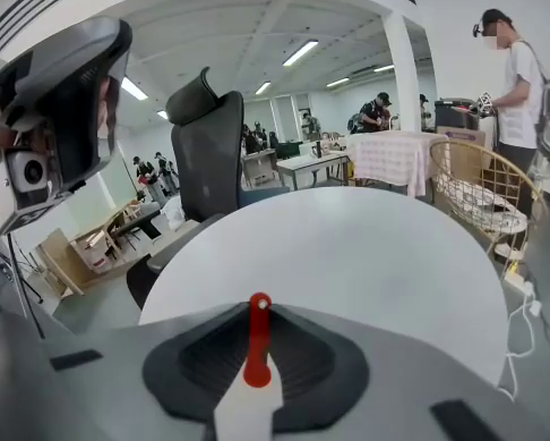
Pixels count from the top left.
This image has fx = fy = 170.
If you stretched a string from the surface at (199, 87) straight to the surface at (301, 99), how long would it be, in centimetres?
624.1 centimetres
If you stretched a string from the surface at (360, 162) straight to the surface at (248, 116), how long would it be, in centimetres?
520.9 centimetres
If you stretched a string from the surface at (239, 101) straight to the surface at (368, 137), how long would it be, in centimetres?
121.3 centimetres
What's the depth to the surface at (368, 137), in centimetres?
125.7 centimetres
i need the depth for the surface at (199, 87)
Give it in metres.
0.525 metres
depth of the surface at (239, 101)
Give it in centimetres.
50.0 centimetres
